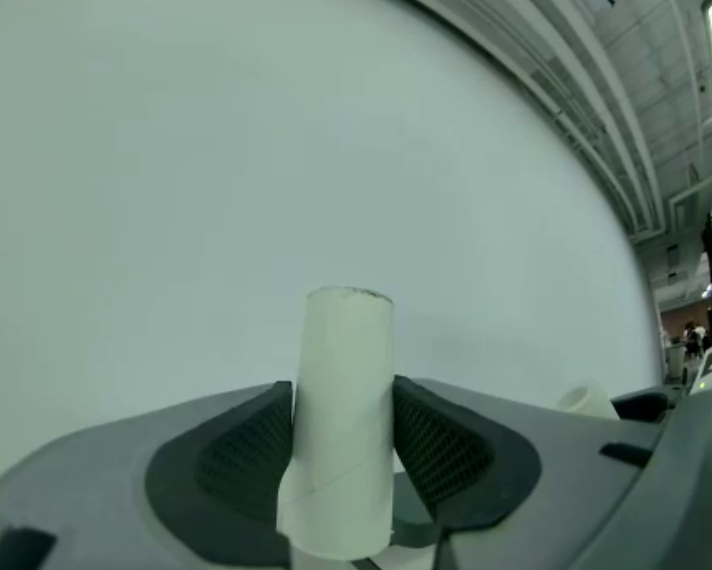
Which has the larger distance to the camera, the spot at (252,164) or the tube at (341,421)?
the spot at (252,164)

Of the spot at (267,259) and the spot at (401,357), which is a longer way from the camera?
the spot at (401,357)

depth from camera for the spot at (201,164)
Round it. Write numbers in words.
twenty centimetres

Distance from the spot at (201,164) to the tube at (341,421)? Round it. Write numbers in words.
twenty-five centimetres

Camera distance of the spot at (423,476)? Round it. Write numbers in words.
nine centimetres

